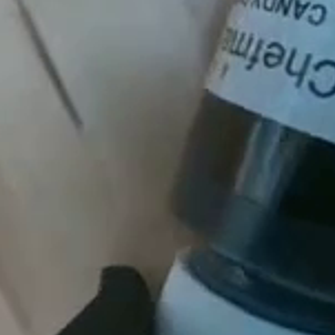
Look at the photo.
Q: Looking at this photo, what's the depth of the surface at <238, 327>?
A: Looks like 3.2 inches.
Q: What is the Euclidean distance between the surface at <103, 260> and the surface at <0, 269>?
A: My estimate is 0.6 inches.
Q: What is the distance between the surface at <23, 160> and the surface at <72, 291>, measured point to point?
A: I'd say 0.8 inches.
